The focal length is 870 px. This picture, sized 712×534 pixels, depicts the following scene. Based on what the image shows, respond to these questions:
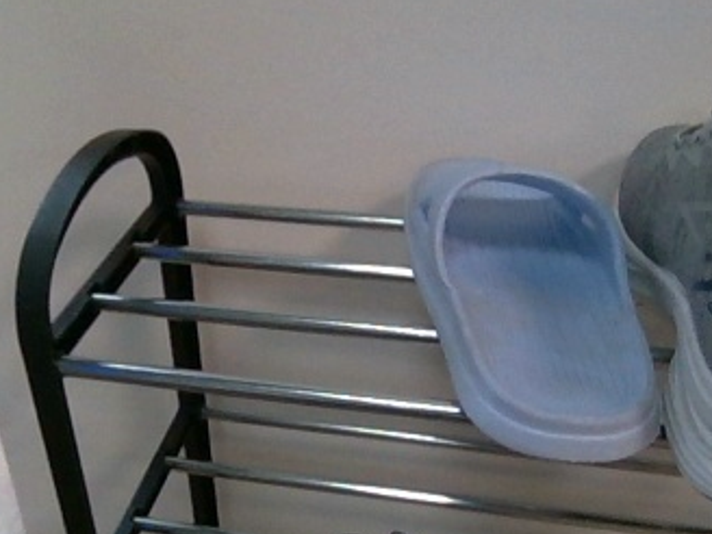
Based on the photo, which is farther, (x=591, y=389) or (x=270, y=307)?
(x=270, y=307)

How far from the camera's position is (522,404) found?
321 millimetres

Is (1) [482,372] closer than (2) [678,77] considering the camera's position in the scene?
Yes

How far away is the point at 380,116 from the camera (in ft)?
1.678

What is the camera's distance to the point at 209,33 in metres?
0.503

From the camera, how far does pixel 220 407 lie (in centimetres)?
61.8

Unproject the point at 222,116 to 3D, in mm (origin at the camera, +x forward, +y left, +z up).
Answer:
(526, 80, 89)

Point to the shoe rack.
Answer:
(100, 270)

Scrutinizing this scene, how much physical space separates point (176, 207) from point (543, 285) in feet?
0.727

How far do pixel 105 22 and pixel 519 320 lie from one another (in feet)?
0.983

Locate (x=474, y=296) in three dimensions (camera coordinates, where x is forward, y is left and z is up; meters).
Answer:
(0.393, -0.053, -0.014)

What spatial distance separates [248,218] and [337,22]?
11.8 centimetres

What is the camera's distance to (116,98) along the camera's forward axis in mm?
530

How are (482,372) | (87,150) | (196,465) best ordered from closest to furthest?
(482,372) < (87,150) < (196,465)

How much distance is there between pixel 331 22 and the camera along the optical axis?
491mm

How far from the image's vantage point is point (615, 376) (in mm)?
344

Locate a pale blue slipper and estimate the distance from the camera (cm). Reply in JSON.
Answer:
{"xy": [532, 302], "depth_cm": 39.9}

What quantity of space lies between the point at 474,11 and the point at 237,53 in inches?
5.25

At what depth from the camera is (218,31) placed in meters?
0.501
